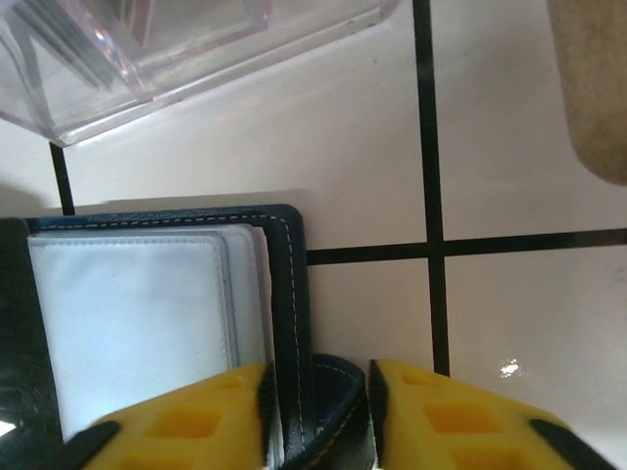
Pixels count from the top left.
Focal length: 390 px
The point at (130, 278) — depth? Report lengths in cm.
10.2
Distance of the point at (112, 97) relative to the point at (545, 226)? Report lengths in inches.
4.5
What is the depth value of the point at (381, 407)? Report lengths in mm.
78
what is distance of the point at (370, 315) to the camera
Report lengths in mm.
100
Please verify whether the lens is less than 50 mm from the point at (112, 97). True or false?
false
